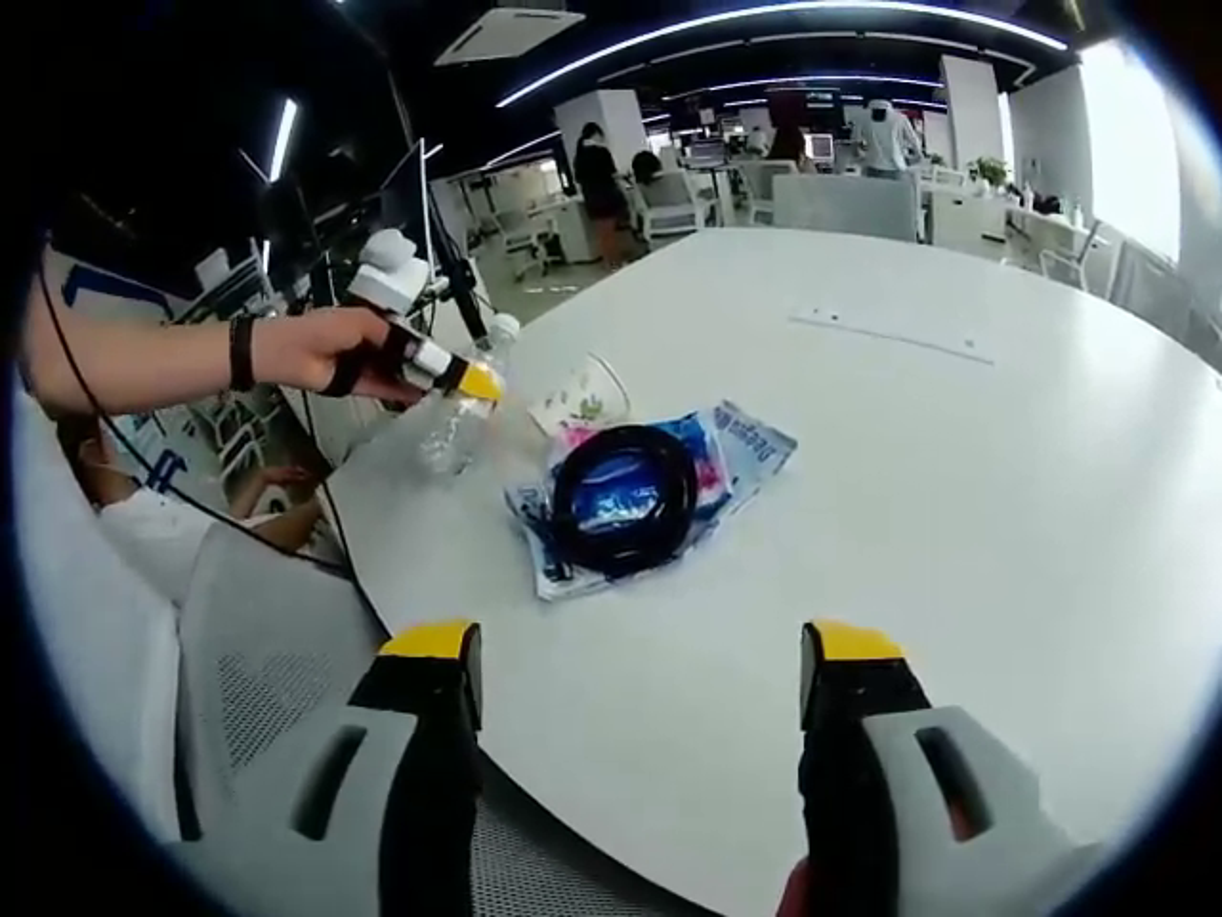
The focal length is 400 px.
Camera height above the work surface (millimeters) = 229
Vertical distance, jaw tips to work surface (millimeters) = 106
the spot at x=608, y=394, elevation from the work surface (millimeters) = 44
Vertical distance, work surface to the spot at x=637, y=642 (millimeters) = 0
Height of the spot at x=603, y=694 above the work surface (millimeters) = 0
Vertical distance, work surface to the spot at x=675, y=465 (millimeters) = 35
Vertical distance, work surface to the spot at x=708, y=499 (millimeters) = 16
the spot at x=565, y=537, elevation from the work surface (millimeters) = 26
